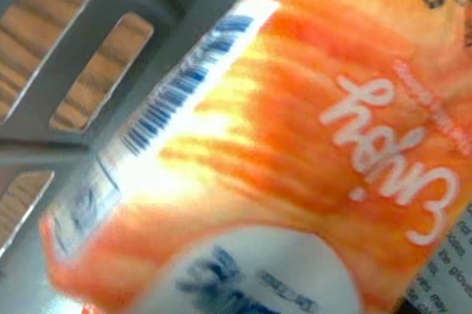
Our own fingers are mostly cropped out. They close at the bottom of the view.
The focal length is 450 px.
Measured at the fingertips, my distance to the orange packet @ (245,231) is 39 millimetres.
